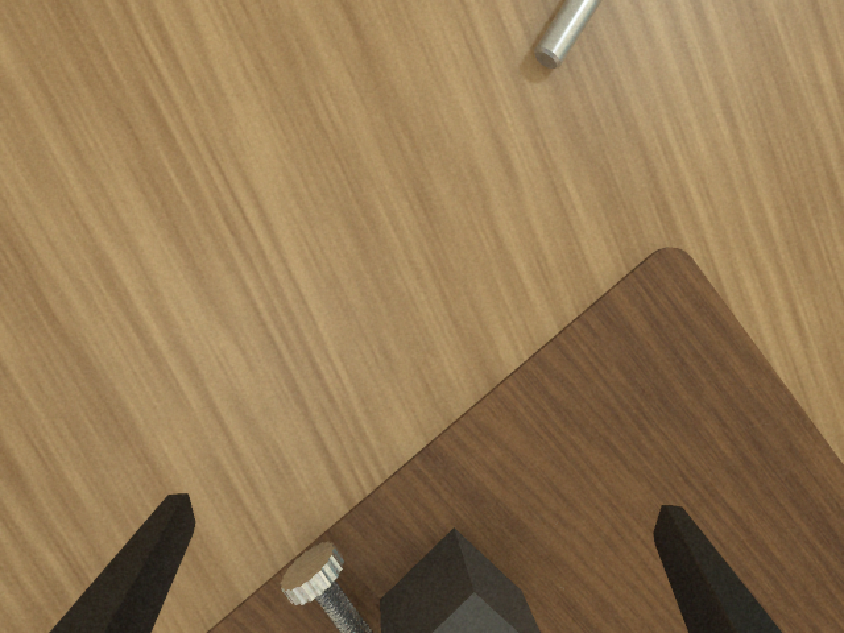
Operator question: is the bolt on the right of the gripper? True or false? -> false
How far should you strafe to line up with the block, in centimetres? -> 1.1 cm right
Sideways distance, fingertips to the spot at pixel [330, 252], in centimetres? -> 3.7 cm left
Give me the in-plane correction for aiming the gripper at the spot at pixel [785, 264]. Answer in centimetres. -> 14.8 cm right and 0.8 cm up
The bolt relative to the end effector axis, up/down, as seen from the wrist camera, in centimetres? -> 8.2 cm down
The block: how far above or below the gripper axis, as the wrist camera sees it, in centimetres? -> 7.7 cm down
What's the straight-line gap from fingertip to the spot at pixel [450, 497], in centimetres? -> about 10.5 cm
